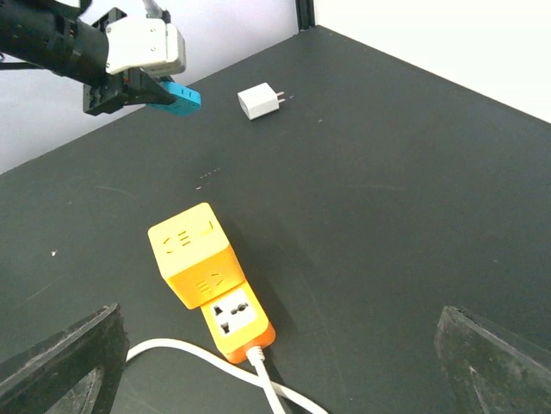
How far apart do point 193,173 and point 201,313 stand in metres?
0.21

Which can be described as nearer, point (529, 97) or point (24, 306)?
point (24, 306)

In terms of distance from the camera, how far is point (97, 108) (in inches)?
14.12

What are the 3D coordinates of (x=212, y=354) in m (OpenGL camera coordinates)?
(-0.054, -0.133, -0.304)

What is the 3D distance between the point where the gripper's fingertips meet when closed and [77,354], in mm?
51

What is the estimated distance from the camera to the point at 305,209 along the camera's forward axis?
39.9cm

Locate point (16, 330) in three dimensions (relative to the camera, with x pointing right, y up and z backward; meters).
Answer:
(-0.278, -0.133, -0.363)

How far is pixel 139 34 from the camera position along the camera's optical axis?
1.053ft

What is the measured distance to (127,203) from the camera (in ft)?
1.52

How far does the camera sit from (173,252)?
277mm

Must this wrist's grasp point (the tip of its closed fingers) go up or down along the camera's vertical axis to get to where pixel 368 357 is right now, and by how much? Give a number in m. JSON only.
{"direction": "down", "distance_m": 0.093}

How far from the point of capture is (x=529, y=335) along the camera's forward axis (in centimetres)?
27.1

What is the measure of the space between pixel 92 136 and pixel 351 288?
1.703ft

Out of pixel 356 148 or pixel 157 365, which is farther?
pixel 356 148

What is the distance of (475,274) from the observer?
0.31 meters

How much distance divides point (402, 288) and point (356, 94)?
33.4 centimetres

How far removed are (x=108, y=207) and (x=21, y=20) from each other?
244 millimetres

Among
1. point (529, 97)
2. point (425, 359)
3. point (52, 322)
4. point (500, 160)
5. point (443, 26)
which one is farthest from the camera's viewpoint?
point (443, 26)

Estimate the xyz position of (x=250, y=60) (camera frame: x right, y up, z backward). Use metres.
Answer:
(-0.044, 0.293, -0.669)

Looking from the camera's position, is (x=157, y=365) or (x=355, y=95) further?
(x=355, y=95)

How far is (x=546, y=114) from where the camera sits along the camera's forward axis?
1.419 ft

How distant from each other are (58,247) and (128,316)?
16.3 cm

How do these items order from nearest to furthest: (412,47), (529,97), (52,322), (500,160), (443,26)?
(52,322) < (500,160) < (529,97) < (443,26) < (412,47)

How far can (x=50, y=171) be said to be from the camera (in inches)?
21.53

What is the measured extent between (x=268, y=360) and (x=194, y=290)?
90 mm

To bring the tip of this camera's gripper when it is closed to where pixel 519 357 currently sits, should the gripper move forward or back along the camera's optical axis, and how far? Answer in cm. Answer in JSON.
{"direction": "back", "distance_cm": 3.2}

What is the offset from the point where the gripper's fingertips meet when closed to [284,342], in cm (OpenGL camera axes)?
(0.9, -8.8, -20.9)
